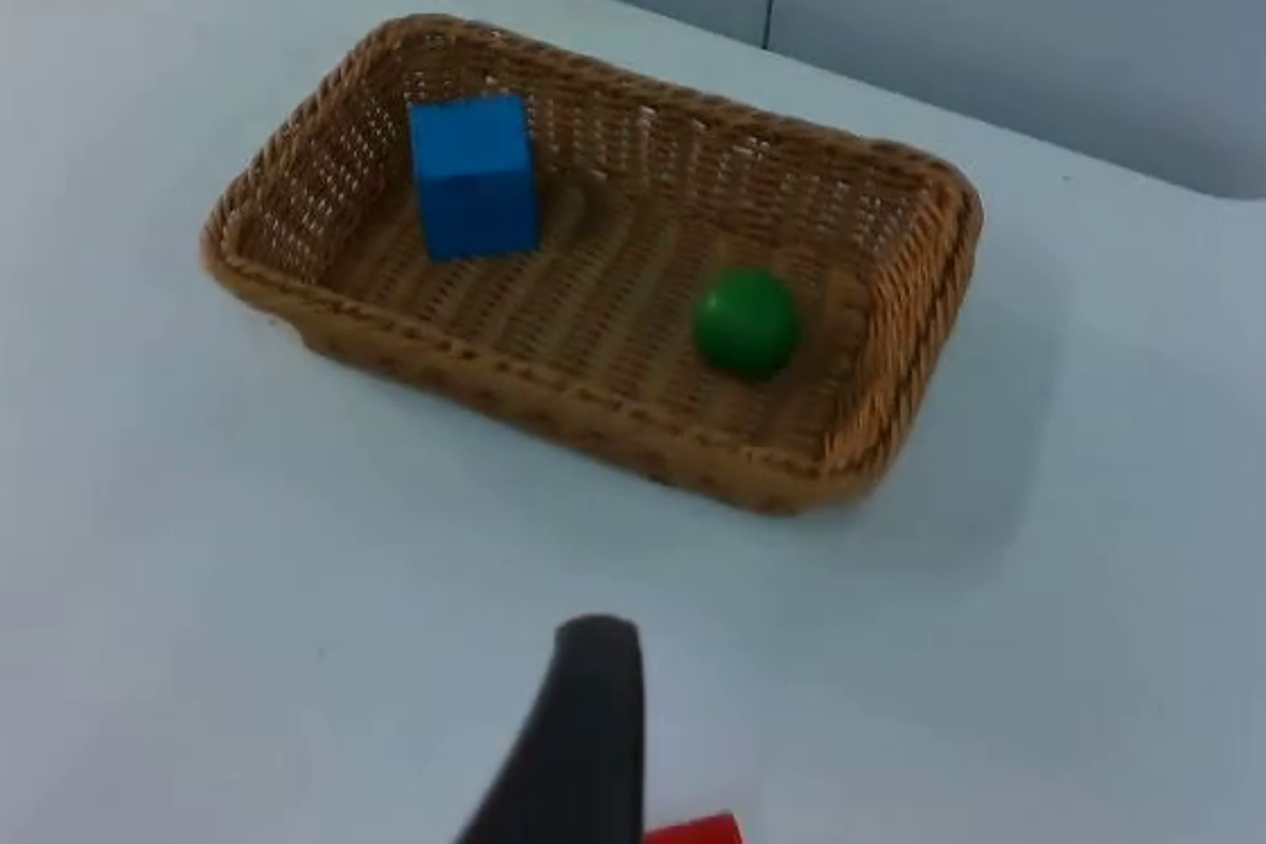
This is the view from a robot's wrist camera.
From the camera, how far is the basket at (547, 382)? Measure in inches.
The camera is 19.9 inches from the basket at (547, 382).
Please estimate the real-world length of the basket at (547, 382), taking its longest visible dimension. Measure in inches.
Looks like 11.5 inches.
